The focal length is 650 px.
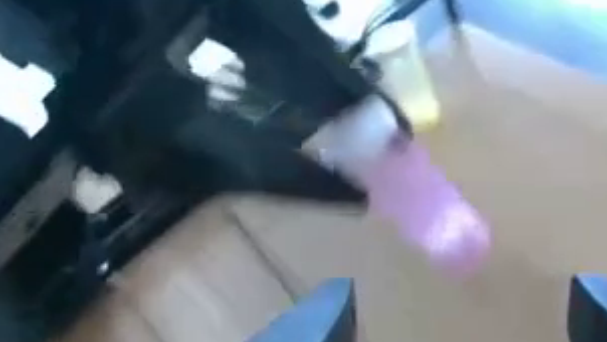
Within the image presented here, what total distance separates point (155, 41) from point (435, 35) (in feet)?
0.875

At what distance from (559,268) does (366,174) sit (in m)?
0.129

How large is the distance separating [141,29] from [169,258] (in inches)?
17.64

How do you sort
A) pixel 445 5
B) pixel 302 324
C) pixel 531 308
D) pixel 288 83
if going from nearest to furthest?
pixel 302 324, pixel 288 83, pixel 531 308, pixel 445 5

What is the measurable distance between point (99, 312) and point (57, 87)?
457 mm

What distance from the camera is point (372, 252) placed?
0.336m

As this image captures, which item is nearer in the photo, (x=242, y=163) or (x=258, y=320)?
(x=242, y=163)

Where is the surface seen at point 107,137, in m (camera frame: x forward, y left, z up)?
(0.201, 0.056, 0.009)

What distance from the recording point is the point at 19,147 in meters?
0.210

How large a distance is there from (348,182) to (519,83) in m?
0.211

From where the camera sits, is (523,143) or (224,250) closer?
(523,143)

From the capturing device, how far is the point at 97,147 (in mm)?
205

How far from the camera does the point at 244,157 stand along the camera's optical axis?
196 millimetres

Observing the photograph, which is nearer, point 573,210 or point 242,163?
point 242,163

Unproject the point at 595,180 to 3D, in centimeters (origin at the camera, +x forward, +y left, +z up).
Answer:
(29.9, -14.3, -0.4)

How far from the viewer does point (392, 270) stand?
0.322m

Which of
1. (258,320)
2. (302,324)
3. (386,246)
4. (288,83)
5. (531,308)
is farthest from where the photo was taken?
(258,320)

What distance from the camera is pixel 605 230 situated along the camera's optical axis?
10.96 inches

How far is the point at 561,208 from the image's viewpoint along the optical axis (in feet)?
0.973

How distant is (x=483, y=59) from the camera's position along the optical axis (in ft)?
1.297

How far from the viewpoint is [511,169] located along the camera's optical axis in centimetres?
32.5

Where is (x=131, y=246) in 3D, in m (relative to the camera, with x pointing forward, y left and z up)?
(0.649, 0.159, -0.072)

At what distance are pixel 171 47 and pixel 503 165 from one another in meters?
0.190
